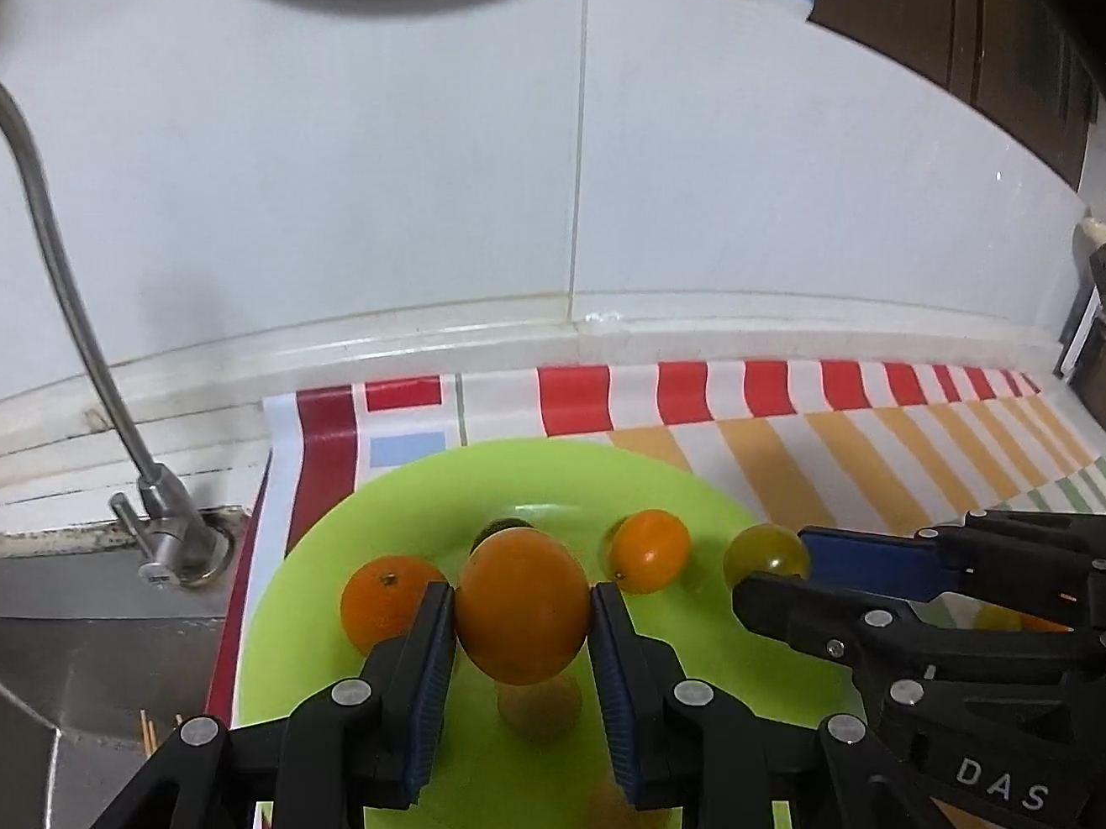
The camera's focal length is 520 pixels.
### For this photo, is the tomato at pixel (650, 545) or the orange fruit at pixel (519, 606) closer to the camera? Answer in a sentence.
Comparing the tomato at pixel (650, 545) with the orange fruit at pixel (519, 606), the nearer to the camera is the orange fruit.

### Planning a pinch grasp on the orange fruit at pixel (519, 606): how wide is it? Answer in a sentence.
The real width of the orange fruit at pixel (519, 606) is roughly 3 centimetres.

